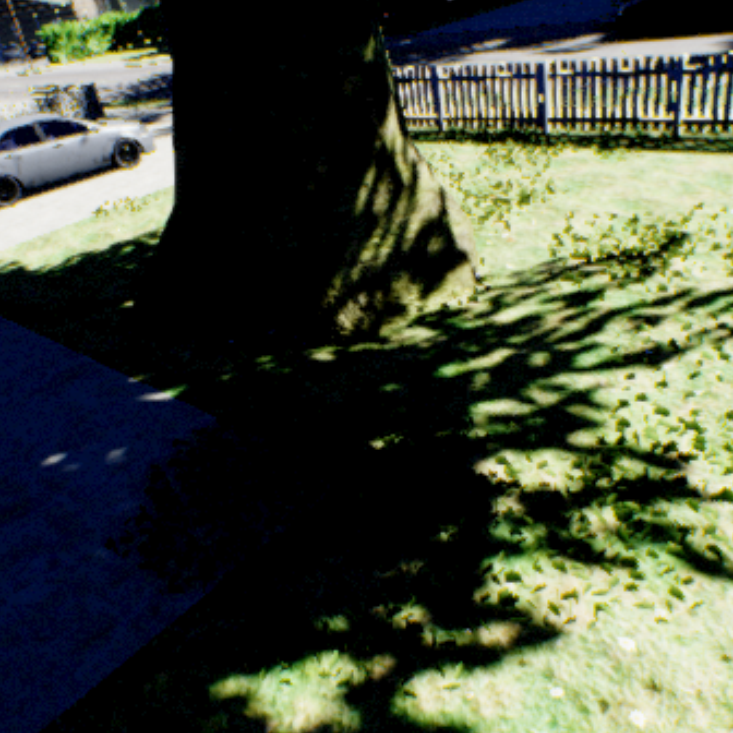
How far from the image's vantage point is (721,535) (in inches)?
175

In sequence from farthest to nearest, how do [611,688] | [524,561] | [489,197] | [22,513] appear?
[489,197] > [22,513] > [524,561] > [611,688]

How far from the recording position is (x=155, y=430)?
6568mm

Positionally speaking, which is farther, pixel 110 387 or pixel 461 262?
pixel 461 262

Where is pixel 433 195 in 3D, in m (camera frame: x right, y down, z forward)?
(0.74, -1.94, 7.94)

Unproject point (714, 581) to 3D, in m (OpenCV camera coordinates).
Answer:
(2.08, 1.29, 4.24)

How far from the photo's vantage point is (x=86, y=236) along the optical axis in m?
12.6

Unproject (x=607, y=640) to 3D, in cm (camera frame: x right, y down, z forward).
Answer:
(136, 155, 399)

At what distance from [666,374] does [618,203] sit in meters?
4.55

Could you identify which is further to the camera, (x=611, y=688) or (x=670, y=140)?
(x=670, y=140)

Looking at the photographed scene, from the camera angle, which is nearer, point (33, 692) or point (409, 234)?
point (33, 692)

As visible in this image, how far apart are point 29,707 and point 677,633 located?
3.81 meters

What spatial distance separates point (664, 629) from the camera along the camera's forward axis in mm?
4004

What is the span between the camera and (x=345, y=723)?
3.76 m

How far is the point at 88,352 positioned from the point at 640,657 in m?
6.81

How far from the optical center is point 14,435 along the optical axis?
6878mm

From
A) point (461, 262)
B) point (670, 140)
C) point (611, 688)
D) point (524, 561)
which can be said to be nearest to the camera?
point (611, 688)

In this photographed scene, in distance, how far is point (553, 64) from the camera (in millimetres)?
13240

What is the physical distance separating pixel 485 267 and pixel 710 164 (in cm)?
466

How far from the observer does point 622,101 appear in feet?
41.8

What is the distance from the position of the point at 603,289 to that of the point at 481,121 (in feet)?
27.3

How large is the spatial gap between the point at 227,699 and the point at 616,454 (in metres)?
3.22

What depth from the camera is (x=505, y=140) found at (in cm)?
1387
